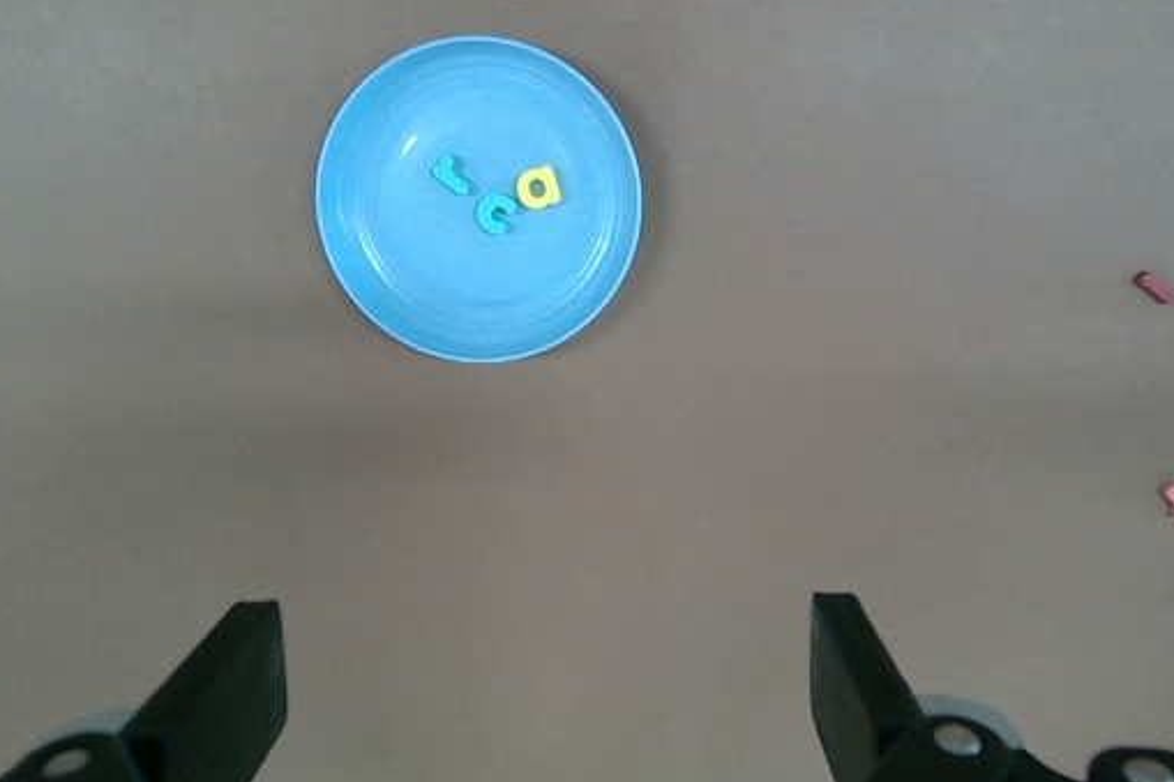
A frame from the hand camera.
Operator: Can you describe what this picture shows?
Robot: A robot gripper's two dark fingers point towards a plain brownish surface with a blue plate holding three small toy letters, and parts of two pinkish objects show at the right edge.
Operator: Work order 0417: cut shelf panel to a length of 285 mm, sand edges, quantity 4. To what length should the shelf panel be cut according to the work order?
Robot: The shelf panel should be cut to 285 mm.
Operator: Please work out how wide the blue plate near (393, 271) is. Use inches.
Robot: The physical width of the blue plate near (393, 271) comes out to 7.8 in.
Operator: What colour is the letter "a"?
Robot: Yellow
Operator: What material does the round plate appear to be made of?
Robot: Plastic
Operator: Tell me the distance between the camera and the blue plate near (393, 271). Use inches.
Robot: The blue plate near (393, 271) lies at roughly 22.2 in from the camera.
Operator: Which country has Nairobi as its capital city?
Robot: Kenya
